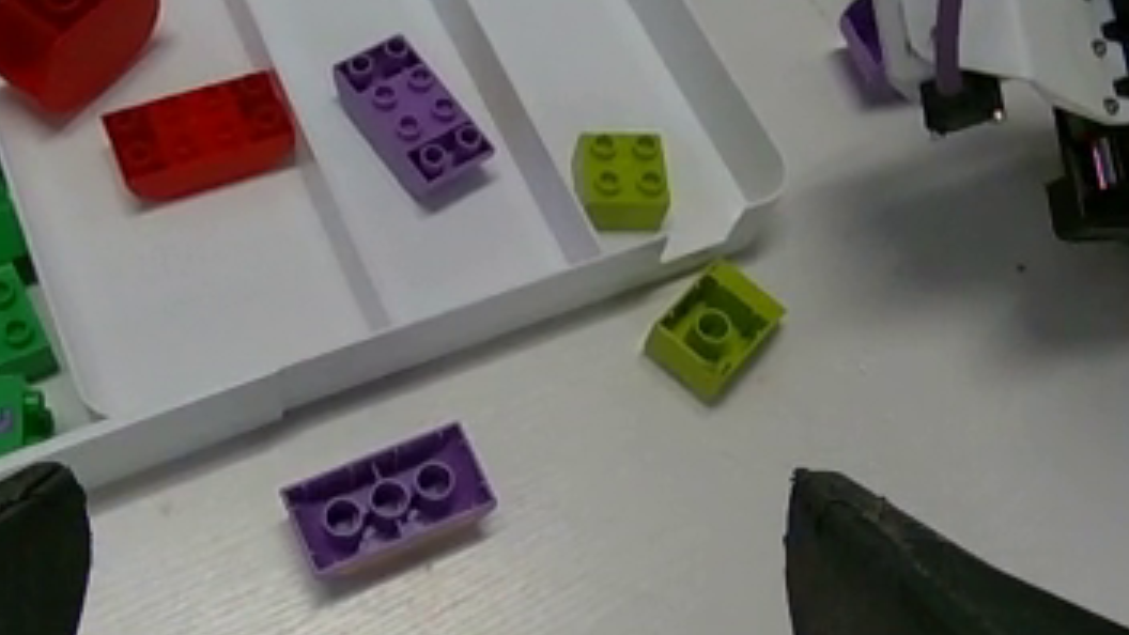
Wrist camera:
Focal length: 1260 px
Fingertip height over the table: 269mm
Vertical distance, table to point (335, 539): 18mm
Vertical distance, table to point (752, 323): 15mm
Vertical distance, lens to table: 411mm
